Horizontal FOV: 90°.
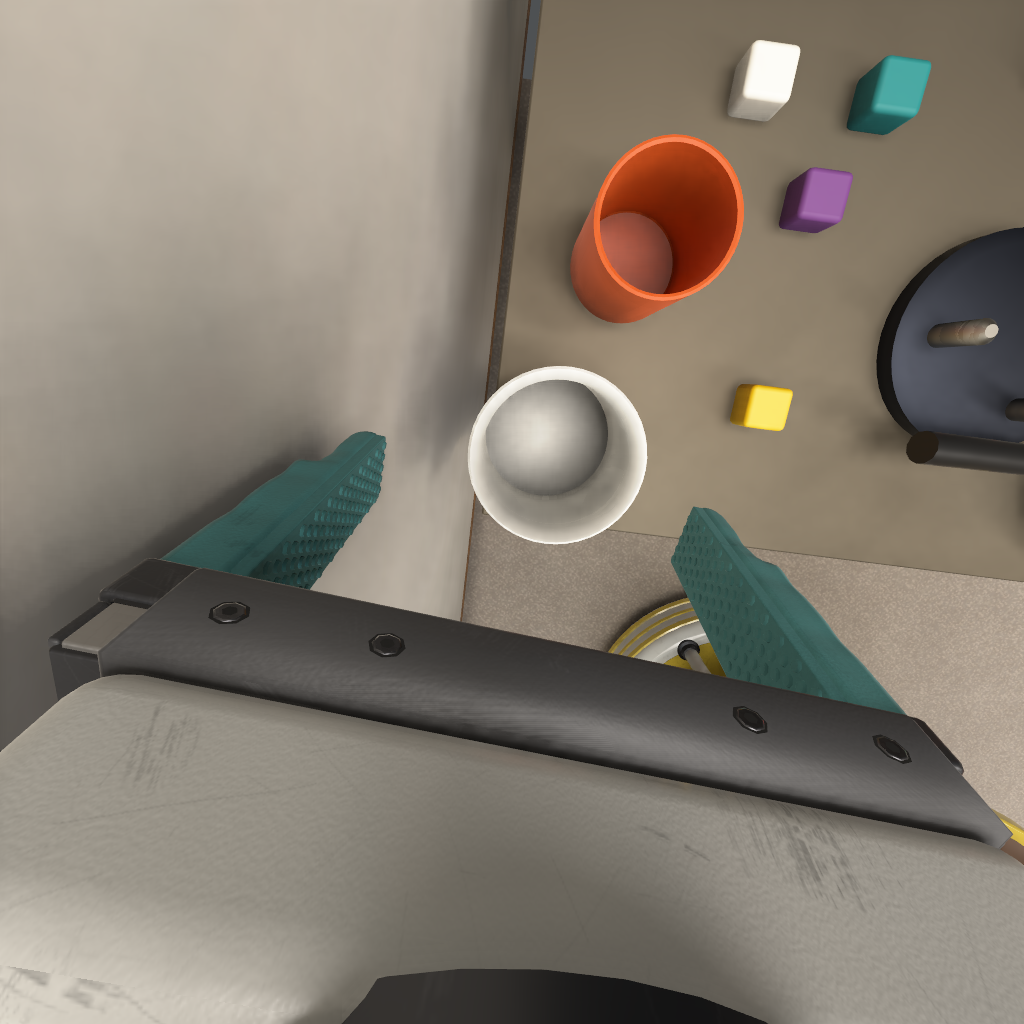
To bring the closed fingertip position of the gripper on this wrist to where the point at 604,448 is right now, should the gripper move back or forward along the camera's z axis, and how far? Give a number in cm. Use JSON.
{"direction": "forward", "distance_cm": 20.9}

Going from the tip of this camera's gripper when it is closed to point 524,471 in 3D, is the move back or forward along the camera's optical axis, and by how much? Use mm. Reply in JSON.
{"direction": "forward", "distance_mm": 214}

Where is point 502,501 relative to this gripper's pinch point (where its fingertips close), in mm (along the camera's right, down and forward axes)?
(-14, -3, 130)

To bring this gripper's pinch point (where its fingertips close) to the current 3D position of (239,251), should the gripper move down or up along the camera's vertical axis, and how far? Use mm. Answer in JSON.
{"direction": "up", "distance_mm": 55}

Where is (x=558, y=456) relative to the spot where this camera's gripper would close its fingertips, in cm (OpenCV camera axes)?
(2.8, -3.9, 21.1)

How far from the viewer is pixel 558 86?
337 millimetres

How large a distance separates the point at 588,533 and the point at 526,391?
0.458ft

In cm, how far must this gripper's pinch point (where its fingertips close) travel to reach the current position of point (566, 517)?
14.4

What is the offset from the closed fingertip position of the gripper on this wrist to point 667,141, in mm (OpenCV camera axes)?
(66, -174, 59)

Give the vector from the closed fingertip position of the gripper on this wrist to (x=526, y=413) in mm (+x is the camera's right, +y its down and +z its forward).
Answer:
(3, -71, 203)

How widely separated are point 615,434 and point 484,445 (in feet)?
0.30

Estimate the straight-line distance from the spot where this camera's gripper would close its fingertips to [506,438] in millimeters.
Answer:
215

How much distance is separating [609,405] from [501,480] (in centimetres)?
10.3

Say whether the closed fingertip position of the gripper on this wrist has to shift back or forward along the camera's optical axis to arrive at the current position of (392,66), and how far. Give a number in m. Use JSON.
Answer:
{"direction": "forward", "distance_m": 0.020}

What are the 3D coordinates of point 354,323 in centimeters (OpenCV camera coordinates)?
(-6.1, -7.3, 19.9)

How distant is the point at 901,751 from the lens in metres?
0.07

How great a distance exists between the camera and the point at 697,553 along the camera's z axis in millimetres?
169

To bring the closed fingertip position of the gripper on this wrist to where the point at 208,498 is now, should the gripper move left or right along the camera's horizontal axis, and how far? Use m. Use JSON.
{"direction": "left", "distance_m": 0.076}

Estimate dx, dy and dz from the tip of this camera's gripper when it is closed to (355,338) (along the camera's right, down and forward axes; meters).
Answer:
(-0.070, -0.065, 0.017)

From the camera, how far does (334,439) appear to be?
0.19 meters
